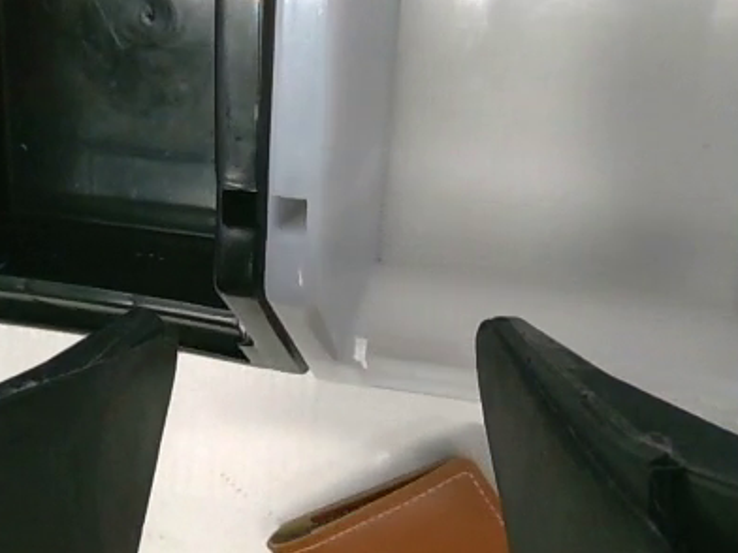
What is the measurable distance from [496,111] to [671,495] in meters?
0.143

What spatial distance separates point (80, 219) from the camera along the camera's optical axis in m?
0.219

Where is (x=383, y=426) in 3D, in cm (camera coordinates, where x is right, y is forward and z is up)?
(0.5, 23.2, -4.7)

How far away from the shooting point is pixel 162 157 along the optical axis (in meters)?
0.211

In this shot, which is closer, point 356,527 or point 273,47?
point 273,47

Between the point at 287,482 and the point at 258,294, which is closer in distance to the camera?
the point at 258,294

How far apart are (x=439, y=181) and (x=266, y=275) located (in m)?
0.083

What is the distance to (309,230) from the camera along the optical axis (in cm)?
13.3

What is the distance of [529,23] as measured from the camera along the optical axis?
0.187 metres

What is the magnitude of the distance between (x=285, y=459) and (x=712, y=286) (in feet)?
0.456

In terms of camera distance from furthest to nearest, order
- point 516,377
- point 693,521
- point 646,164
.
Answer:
point 646,164
point 516,377
point 693,521

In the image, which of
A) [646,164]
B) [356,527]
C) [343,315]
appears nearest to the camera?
[343,315]

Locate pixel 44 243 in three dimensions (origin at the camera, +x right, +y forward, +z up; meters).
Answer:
(-0.091, 0.200, 0.009)

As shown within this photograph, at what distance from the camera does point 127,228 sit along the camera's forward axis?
0.707 ft

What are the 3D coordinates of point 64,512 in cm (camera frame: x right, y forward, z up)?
(-3.7, 8.9, -2.9)

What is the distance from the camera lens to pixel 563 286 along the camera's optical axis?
208 mm

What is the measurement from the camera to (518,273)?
20.9cm

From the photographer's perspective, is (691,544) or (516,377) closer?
(691,544)

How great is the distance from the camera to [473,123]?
0.197 m

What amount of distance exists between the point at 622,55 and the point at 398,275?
0.084 m

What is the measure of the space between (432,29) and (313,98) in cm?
7.8

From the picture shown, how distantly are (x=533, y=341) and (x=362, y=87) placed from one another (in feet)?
0.215

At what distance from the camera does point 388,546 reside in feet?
0.737
